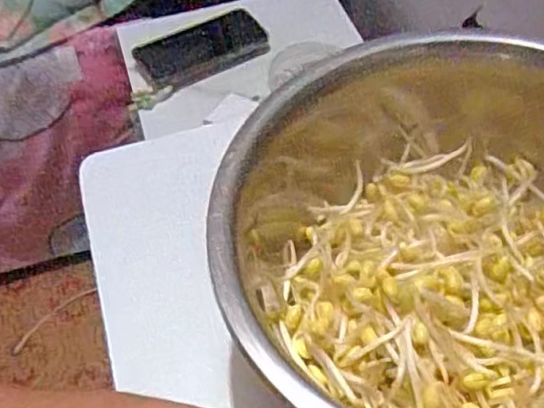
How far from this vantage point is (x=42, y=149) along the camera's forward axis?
1.02m

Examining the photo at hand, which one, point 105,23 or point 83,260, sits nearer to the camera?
point 105,23

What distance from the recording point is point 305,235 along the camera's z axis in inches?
13.31

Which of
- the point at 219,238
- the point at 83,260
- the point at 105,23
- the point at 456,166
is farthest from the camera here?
the point at 83,260

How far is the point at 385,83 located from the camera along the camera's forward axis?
0.34 m

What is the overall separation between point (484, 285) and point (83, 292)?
1.09 m

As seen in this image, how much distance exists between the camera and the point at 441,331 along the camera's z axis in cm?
25.3

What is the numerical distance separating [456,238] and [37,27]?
2.768 feet

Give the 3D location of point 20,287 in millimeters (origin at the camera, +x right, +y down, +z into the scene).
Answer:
(-484, 168, 1237)

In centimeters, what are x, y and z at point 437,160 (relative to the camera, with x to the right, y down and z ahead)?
(9.6, -2.5, 34.1)

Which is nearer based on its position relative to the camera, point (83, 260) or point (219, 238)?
point (219, 238)

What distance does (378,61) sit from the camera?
1.079 ft

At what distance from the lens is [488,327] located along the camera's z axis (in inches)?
10.06

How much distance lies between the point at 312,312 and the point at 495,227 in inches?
4.20

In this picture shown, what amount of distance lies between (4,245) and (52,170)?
0.745ft

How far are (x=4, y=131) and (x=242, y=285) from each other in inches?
34.19

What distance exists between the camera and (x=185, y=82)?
0.75m

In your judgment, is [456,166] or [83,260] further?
[83,260]

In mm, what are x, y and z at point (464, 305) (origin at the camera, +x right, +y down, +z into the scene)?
(86, 45, 261)

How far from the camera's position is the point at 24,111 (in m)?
0.99

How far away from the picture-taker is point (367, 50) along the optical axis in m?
0.32

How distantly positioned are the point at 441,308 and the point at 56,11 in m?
0.86

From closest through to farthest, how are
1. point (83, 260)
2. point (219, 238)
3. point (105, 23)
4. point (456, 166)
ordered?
point (219, 238) < point (456, 166) < point (105, 23) < point (83, 260)
